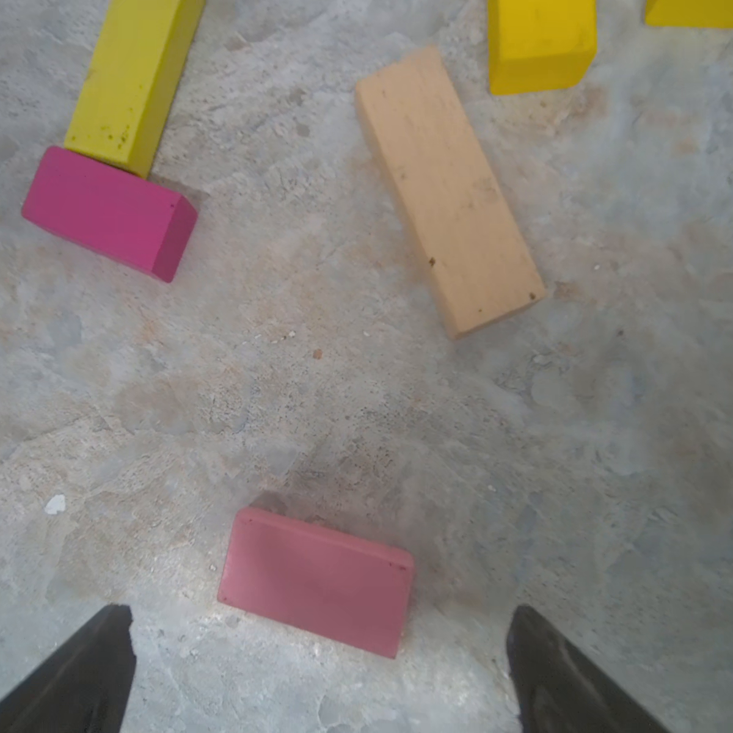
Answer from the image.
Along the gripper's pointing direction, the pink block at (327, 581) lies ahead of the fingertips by 0.030 m.
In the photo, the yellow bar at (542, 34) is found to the right of the gripper.
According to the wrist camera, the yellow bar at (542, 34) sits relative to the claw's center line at 0.124 m up.
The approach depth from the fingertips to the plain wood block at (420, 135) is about 0.099 m.
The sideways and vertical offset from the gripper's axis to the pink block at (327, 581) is 0.003 m to the right and 0.024 m down.
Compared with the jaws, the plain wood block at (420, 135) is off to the right.
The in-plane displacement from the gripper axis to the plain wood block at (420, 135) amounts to 0.035 m to the right and 0.097 m up.
